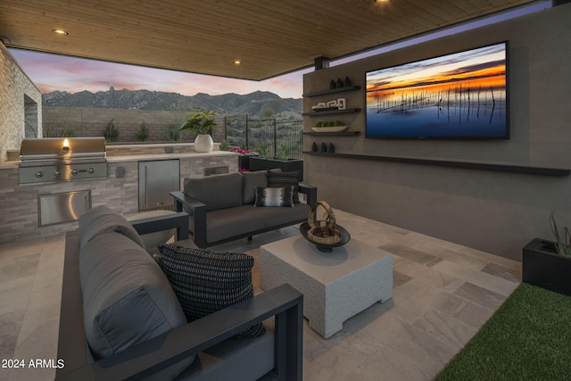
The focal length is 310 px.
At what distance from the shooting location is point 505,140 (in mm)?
3164

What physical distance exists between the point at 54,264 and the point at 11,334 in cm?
126

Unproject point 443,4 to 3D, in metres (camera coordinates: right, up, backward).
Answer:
(1.73, 2.03, -3.41)

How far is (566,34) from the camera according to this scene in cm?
274

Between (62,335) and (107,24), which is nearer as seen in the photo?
(62,335)

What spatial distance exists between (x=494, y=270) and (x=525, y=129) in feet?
4.58

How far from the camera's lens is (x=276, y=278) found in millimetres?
2428

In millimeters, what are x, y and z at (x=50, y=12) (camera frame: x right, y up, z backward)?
(-2637, 2001, -3500)

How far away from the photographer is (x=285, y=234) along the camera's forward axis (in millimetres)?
4066

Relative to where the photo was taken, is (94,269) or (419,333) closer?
(94,269)

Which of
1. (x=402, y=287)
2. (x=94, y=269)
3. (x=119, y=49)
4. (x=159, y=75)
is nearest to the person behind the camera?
(x=94, y=269)

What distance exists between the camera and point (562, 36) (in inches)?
109

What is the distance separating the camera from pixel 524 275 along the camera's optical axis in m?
2.71

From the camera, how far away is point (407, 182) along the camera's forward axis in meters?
4.19

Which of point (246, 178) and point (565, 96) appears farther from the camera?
point (246, 178)

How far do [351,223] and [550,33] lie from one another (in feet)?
9.63

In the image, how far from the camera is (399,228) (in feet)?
14.1

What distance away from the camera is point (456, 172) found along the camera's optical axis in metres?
3.63

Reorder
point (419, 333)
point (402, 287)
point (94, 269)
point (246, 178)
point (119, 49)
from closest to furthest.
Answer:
1. point (94, 269)
2. point (419, 333)
3. point (402, 287)
4. point (246, 178)
5. point (119, 49)

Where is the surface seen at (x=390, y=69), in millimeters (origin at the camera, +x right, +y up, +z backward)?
(1390, 1609, -4137)

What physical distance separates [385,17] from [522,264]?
306 cm

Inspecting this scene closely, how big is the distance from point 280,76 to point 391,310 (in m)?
5.88

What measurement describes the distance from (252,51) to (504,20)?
135 inches
